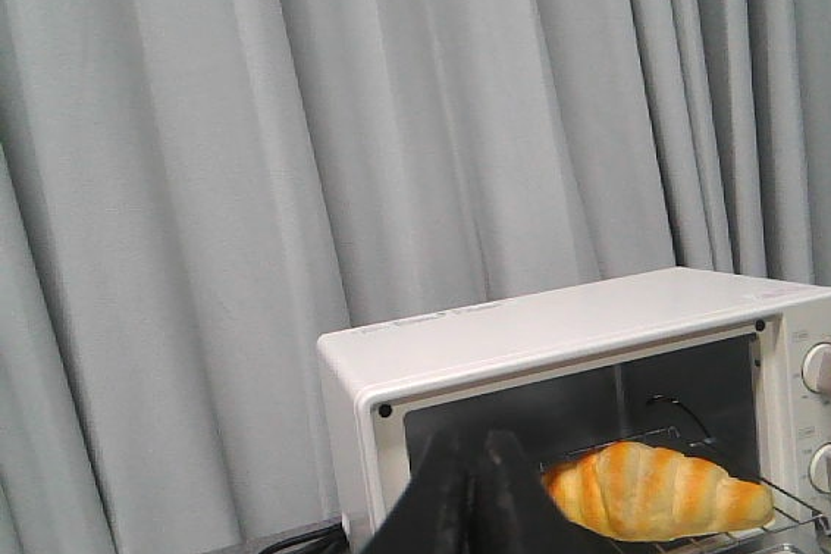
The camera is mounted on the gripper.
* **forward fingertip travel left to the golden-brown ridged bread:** 28.0cm.
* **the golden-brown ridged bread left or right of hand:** Right.
